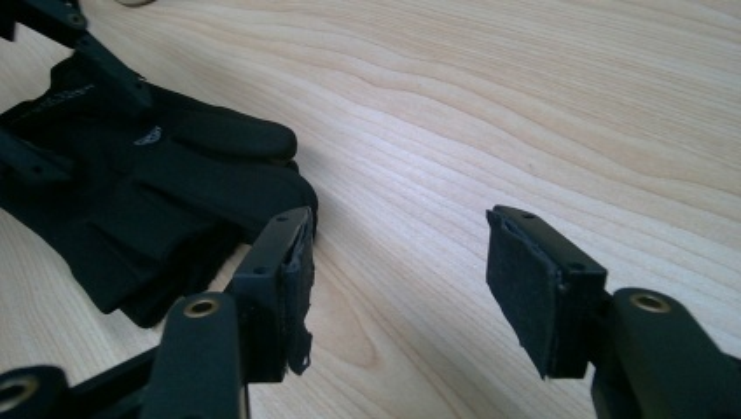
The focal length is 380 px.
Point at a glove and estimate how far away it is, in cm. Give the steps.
Pixel: (161, 187)
Opposite edges: (60, 252), (220, 109)
Apparent span = √((220 - 60)² + (252 - 109)²) = 215 px
Actual span ≈ 9.9 cm
Distance = focal length × actual span / apparent span = 380 × 9.9 / 215 = 17.5 cm
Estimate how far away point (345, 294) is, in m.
0.152
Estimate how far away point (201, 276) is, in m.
0.162
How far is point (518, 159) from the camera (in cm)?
16.9
